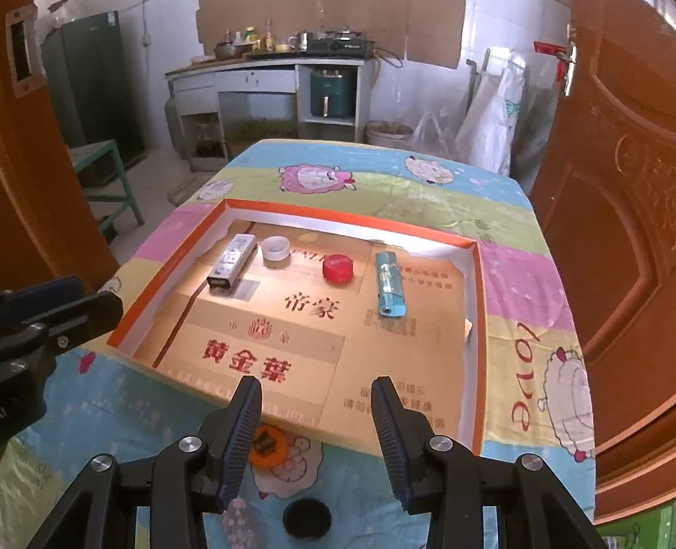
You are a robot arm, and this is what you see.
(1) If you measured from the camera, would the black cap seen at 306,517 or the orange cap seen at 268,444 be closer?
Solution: The black cap
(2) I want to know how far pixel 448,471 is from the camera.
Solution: 6.1 cm
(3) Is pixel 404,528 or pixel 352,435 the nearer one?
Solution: Pixel 404,528
